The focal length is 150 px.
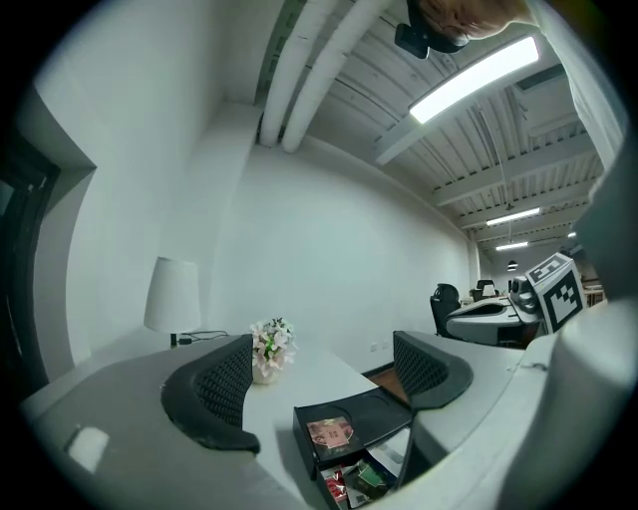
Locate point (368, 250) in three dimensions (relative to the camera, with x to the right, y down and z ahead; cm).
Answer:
(48.2, -4.6, 149.8)

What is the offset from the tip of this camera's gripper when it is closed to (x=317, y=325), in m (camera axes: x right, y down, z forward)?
(-0.039, 0.534, 1.073)

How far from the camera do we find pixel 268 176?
115.5 centimetres

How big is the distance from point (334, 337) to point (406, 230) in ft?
5.156

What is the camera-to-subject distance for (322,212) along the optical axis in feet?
4.342

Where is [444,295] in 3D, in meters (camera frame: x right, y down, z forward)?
(1.081, 0.357, 1.084)

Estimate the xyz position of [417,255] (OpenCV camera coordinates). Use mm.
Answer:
(1329, 7, 1879)

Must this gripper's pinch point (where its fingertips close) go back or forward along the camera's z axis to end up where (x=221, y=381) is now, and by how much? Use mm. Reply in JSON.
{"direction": "back", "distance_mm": 63}

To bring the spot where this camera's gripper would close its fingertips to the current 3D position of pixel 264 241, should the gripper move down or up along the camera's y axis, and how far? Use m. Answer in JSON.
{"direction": "up", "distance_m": 0.155}

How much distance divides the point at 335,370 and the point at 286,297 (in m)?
0.690

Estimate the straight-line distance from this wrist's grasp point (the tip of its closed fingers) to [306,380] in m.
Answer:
0.511

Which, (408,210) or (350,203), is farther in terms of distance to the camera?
(408,210)

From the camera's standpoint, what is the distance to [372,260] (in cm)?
150.7

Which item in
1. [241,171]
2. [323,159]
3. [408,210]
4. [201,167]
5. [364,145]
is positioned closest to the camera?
[201,167]

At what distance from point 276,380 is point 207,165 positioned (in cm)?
125.2

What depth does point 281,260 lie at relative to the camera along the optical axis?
3.699 feet

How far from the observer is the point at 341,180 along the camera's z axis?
1.459 meters

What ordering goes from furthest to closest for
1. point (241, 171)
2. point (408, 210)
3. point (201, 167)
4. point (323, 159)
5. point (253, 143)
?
1. point (408, 210)
2. point (323, 159)
3. point (253, 143)
4. point (241, 171)
5. point (201, 167)

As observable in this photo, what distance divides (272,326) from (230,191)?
33.52 inches

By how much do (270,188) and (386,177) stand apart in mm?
1460

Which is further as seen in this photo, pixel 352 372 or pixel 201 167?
pixel 201 167

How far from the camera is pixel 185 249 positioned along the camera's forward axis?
2.284ft

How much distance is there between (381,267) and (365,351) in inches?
35.38

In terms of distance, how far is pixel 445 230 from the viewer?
2.438 metres

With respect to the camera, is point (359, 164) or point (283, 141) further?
point (359, 164)

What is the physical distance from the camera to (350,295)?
1348 mm

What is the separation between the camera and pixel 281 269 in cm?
111.9
